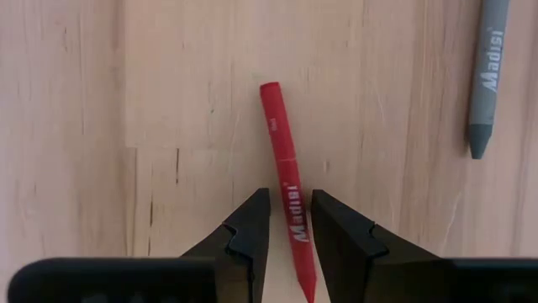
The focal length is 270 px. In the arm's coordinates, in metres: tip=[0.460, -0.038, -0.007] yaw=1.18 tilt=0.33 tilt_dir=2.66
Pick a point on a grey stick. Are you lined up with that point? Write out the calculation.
Grey stick: pixel (487, 76)
Where the gripper would land: (294, 200)
Gap right in the picture ≈ 0.070 m
Gap up in the picture ≈ 0.047 m
Picture right, in the arm's axes = (cos(yaw), sin(yaw)) = (cos(1.18), sin(1.18)) = (0.381, 0.925)
Picture up, in the arm's axes = (-sin(yaw), cos(yaw)) = (-0.925, 0.381)
Move = gap right × picture right + gap up × picture up = 0.070 × (0.381, 0.925) + 0.047 × (-0.925, 0.381) = (-0.017, 0.083) m
New position = tip + move = (0.460, -0.038) + (-0.017, 0.083) = (0.443, 0.045) m
Distance to move = √((-0.017)² + 0.083²) = 0.085 m
Lined up (within 0.02 m)? 0.085 ≥ 0.02, so no
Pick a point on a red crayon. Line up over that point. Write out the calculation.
Red crayon: pixel (284, 176)
Where the gripper would land: (294, 200)
Gap right in the picture ≈ -0.005 m
Gap up in the picture ≈ 0.011 m
Picture right, in the arm's axes = (cos(yaw), sin(yaw)) = (cos(1.18), sin(1.18)) = (0.381, 0.925)
Picture up, in the arm's axes = (-sin(yaw), cos(yaw)) = (-0.925, 0.381)
Move = gap right × picture right + gap up × picture up = -0.005 × (0.381, 0.925) + 0.011 × (-0.925, 0.381) = (-0.012, 0.000) m
New position = tip + move = (0.460, -0.038) + (-0.012, 0.000) = (0.448, -0.038) m
Distance to move = √((-0.012)² + 0.000²) = 0.012 m
Lined up to begin with (within 0.02 m)? 0.012 < 0.02, so yes
